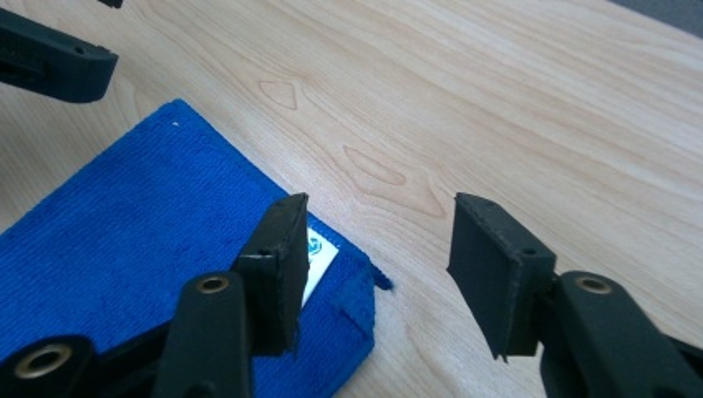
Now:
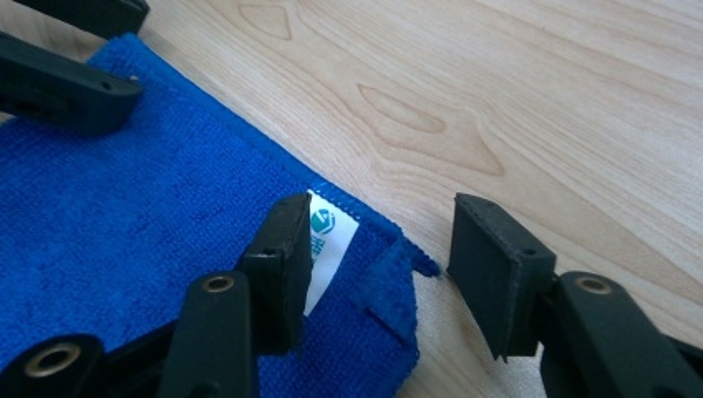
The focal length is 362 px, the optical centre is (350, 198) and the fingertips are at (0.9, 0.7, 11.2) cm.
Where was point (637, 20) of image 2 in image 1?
[552, 105]
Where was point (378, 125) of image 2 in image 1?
[357, 177]
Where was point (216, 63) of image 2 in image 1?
[240, 126]
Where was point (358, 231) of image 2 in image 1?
[337, 256]
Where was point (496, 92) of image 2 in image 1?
[445, 155]
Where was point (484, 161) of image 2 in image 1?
[432, 207]
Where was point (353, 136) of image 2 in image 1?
[338, 185]
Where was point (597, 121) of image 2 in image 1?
[517, 181]
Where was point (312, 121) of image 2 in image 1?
[309, 173]
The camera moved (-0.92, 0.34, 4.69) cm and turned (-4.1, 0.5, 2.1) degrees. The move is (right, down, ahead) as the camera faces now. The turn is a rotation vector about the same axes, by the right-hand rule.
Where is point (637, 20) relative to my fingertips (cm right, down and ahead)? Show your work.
Match in image 1: (552, 105)
Lens distortion: small
Corrected for the turn = (552, 105) rotated by (4.1, -0.5, -2.1) degrees = (548, 70)
Shift in x = 548 − 637 = -89 px
Pixels from centre = 548 − 350 = 198 px
Depth = (focal length × move right − pixels from centre × move ahead) ÷ shift = (362 × (-0.92) − 198 × 4.69) ÷ (-89) = (-333.04 − 928.62) ÷ (-89) = -1261.66 ÷ (-89) = 14.2 cm
Right of the camera ≈ 11.4 cm
Down from the camera ≈ -7.1 cm
Offset = (right, down, depth) − fingertips = (11.4, -7.1, 14.2) − (0.9, 0.7, 11.2) = (10.5, -7.8, 3.0) cm
Between the fingers? no
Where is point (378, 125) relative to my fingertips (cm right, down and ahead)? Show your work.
Match in image 1: (357, 177)
Lens distortion: small
Corrected for the turn = (357, 177) rotated by (4.1, -0.5, -2.1) degrees = (353, 151)
Shift in y = 151 − 125 = 26 px
Pixels from centre = 151 − 198 = -47 px
Depth = (focal length × move down − pixels from centre × move ahead) ÷ shift = (362 × 0.34 − (-47) × 4.69) ÷ 26 = (123.08 − (-220.43)) ÷ 26 = 343.51 ÷ 26 = 13.2 cm
Right of the camera = (x − centre x) × depth ÷ focal length = (378 − 350) × 13.2 ÷ 362 = 1.0 cm
Down from the camera = (y − centre y) × depth ÷ focal length = (125 − 198) × 13.2 ÷ 362 = -2.7 cm
Offset = (right, down, depth) − fingertips = (1.0, -2.7, 13.2) − (0.9, 0.7, 11.2) = (0.1, -3.4, 2.0) cm
Between the fingers? no
